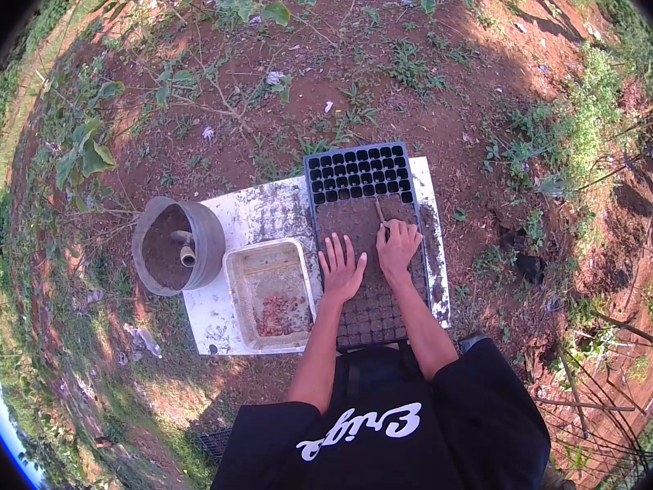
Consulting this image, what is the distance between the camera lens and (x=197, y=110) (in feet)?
4.884

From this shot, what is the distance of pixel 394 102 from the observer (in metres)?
1.313

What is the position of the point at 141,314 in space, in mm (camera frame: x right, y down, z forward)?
(-1558, 576, 1621)

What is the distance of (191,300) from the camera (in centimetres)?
72.9

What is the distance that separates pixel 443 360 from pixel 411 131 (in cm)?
134.2

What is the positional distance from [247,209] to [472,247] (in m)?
1.228

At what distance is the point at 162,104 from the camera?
1.347ft

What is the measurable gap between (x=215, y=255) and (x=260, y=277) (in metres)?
0.149

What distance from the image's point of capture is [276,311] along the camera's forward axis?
0.685 m

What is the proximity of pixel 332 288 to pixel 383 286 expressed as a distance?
145mm

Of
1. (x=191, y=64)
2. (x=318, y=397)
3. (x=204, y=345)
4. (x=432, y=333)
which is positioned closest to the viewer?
(x=318, y=397)

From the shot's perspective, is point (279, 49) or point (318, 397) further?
point (279, 49)

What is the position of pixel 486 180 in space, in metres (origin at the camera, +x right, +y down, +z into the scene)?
(0.937, -0.381, 1.221)

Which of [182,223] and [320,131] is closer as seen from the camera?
[182,223]

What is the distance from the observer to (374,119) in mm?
1328

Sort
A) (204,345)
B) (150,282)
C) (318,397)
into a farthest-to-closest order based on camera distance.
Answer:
(204,345), (150,282), (318,397)

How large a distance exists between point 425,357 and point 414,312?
0.097 m

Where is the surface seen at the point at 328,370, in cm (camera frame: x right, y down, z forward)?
(0.2, 22.7, 41.2)

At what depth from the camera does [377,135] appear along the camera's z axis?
135.5 centimetres

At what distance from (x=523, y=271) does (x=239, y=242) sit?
5.081ft

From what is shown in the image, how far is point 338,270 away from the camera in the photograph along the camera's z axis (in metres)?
0.612

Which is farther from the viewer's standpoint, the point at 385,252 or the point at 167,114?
the point at 167,114

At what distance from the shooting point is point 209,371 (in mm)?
1599
